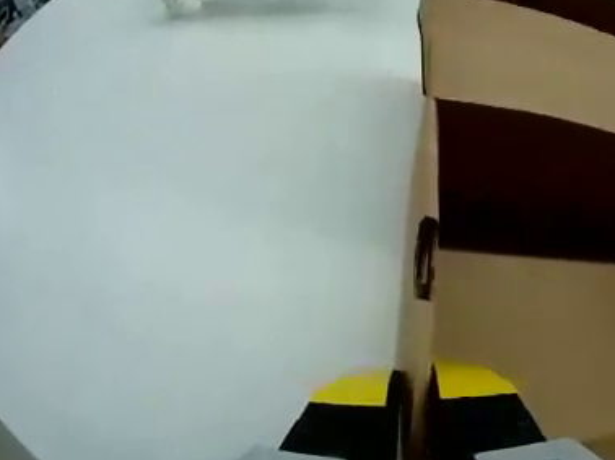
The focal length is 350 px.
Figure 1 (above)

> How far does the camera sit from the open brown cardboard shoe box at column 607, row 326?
About 0.138 m.
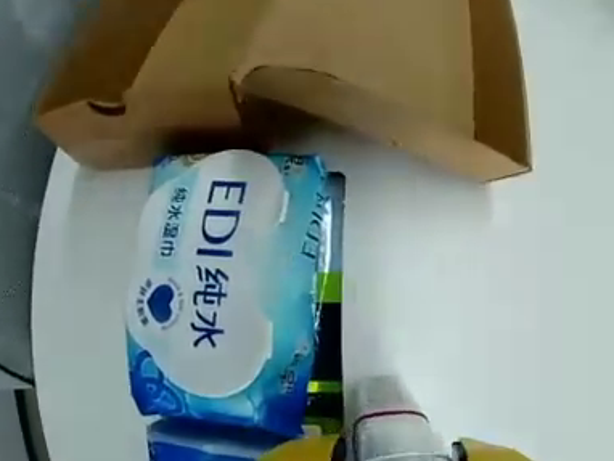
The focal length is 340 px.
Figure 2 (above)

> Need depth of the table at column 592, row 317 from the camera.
About 0.172 m.
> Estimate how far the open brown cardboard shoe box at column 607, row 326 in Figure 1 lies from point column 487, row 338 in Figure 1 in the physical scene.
About 0.081 m.
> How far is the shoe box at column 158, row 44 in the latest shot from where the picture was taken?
About 0.266 m.
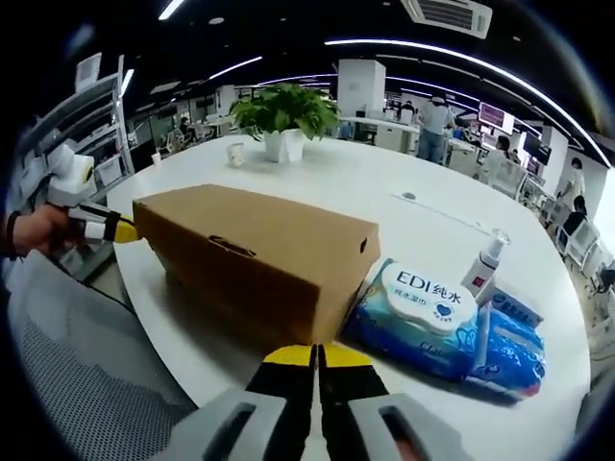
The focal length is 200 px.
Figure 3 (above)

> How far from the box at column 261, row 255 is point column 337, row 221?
About 0.092 m.
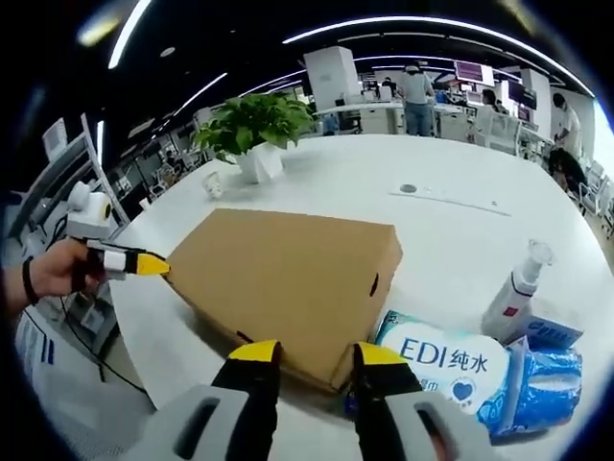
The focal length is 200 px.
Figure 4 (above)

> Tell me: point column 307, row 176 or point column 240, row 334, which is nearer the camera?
Point column 240, row 334.
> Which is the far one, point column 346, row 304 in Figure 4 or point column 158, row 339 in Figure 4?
Point column 158, row 339 in Figure 4.
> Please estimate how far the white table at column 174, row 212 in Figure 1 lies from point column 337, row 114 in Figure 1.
About 0.143 m.
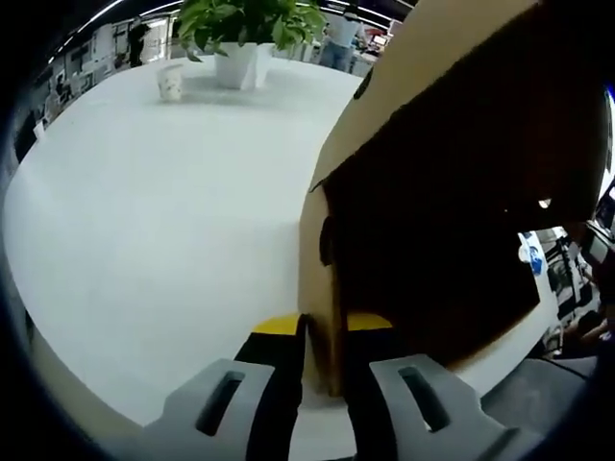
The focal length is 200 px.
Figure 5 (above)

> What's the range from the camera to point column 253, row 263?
About 0.174 m.
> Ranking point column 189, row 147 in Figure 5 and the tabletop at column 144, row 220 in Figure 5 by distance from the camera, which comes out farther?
Point column 189, row 147 in Figure 5.
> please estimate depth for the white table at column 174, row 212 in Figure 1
About 0.234 m.
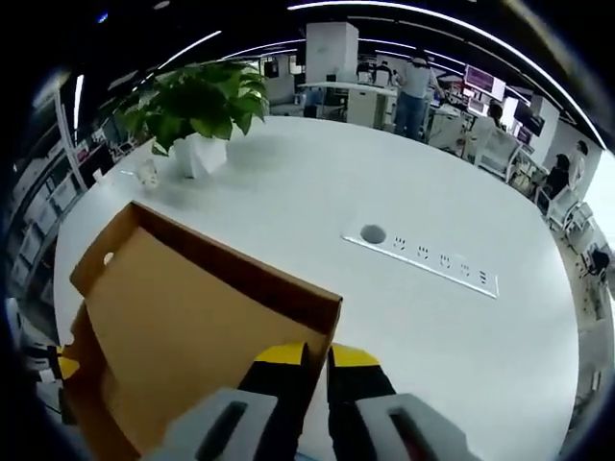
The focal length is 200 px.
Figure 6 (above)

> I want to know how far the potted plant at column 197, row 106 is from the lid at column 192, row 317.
About 0.417 m.
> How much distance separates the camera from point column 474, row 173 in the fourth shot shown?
About 0.421 m.
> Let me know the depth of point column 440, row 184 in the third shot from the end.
About 0.403 m.
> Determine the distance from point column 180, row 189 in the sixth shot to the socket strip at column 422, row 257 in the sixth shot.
About 0.556 m.
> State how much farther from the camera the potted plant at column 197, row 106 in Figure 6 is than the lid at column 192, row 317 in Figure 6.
About 0.164 m.
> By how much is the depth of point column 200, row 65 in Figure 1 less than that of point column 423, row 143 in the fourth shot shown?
0.347 m.
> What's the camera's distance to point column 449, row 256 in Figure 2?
About 0.195 m.
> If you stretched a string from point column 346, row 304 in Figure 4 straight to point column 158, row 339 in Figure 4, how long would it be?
About 0.335 m.
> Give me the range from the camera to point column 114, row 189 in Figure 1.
About 0.255 m.
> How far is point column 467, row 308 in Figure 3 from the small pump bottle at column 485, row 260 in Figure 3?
About 0.079 m.
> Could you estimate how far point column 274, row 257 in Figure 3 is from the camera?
About 0.114 m.
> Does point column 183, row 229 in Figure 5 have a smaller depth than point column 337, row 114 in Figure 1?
Yes.
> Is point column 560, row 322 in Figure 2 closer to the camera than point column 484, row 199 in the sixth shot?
Yes.
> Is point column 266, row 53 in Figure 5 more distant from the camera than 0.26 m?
Yes.
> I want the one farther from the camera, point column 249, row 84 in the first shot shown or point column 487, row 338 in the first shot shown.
Point column 249, row 84 in the first shot shown.
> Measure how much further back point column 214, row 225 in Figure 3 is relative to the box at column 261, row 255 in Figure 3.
About 0.031 m.
